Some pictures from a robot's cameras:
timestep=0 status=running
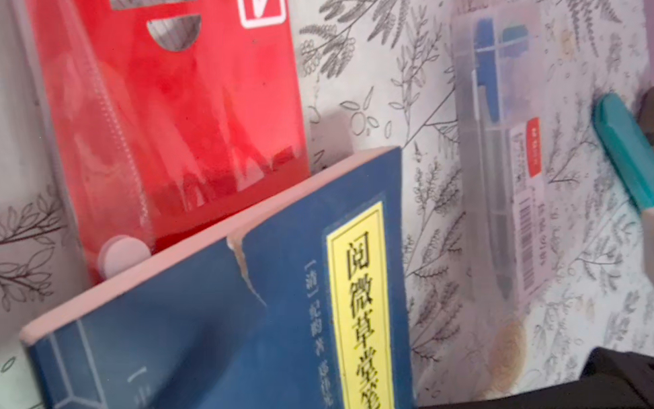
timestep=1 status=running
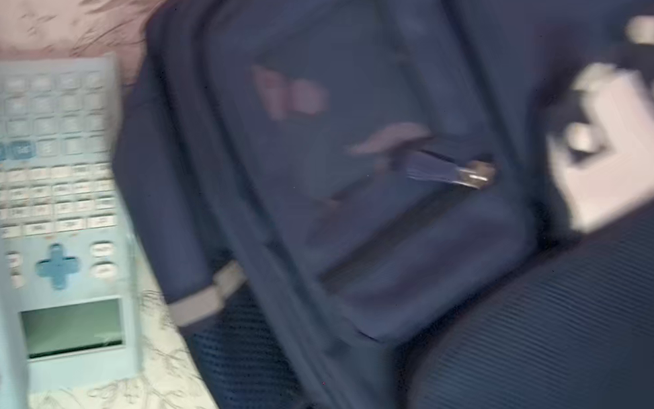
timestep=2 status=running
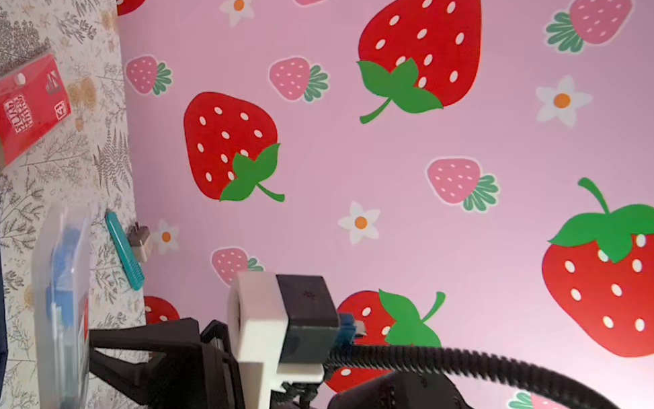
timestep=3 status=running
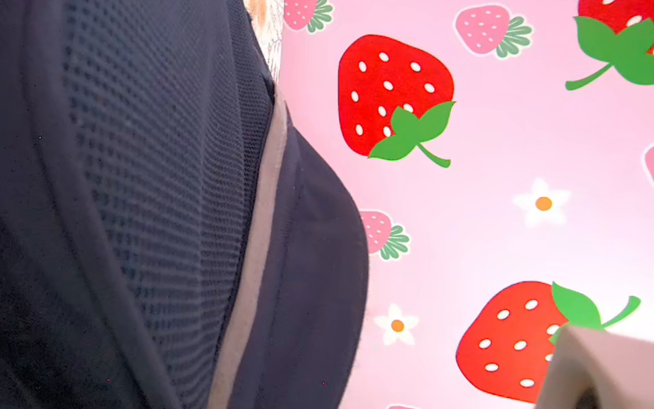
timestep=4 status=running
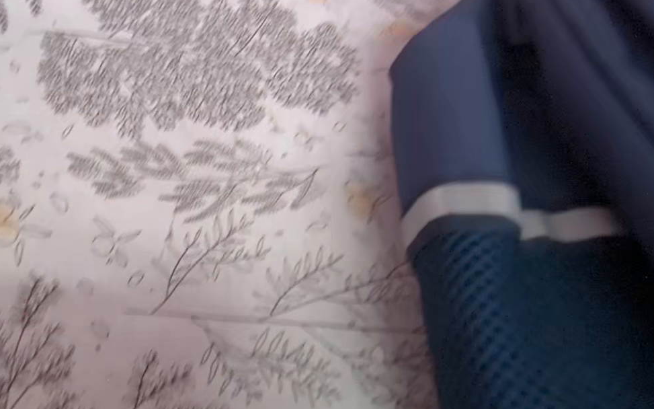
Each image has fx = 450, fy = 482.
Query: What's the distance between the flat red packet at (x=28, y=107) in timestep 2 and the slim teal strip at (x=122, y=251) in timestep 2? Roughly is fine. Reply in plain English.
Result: I get 272 mm.
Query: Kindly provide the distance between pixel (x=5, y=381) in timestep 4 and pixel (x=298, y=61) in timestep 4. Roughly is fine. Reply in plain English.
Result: About 176 mm.
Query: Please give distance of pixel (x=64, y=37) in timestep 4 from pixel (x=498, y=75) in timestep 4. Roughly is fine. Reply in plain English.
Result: Approximately 184 mm.
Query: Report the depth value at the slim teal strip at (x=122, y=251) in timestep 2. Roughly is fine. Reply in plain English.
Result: That's 645 mm.
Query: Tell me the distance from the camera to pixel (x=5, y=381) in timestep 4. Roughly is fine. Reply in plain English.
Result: Depth: 122 mm.
